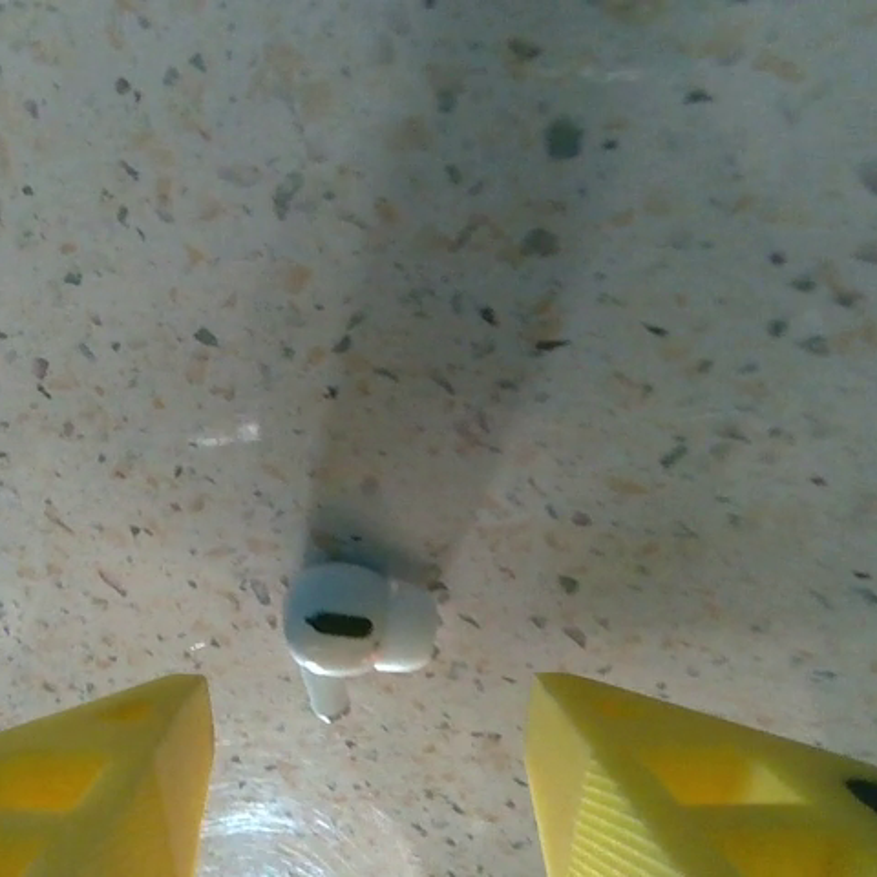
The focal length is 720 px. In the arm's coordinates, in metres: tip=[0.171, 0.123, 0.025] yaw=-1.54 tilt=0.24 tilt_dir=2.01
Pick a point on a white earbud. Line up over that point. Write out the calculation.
White earbud: pixel (355, 623)
Where the gripper would land: (377, 673)
Error right in the picture ≈ -0.003 m
Error up in the picture ≈ 0.007 m
Picture right, in the arm's axes = (cos(yaw), sin(yaw)) = (cos(-1.54), sin(-1.54)) = (0.031, -1.000)
Picture up, in the arm's axes = (-sin(yaw), cos(yaw)) = (1.000, 0.031)
Move = error right · picture right + error up · picture up = -0.003 · (0.031, -1.000) + 0.007 · (1.000, 0.031) = (0.007, 0.003) m
Goal = tip + move = (0.171, 0.123) + (0.007, 0.003) = (0.178, 0.126) m
Distance to move = √(0.007² + 0.003²) = 0.008 m
Lined up before moving (within 0.02 m)? 0.008 < 0.02, so yes
